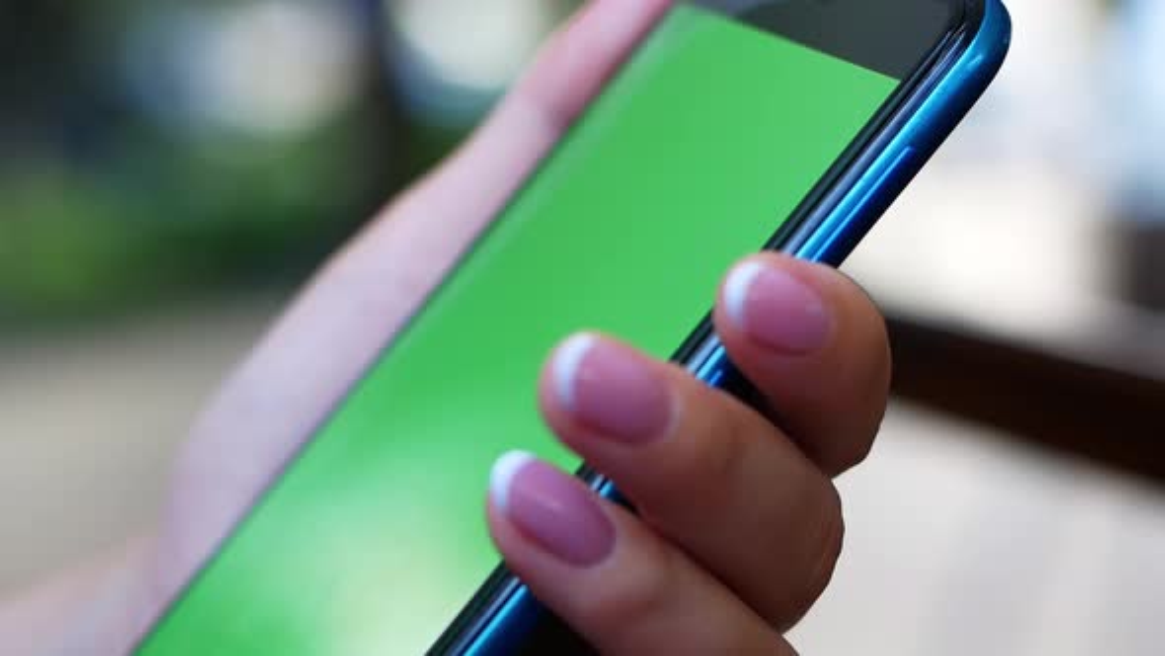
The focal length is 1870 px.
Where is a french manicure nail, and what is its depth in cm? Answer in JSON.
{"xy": [551, 510], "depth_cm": 16.8}
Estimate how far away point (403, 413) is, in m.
0.224
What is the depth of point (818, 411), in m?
0.174
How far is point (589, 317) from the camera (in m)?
0.206
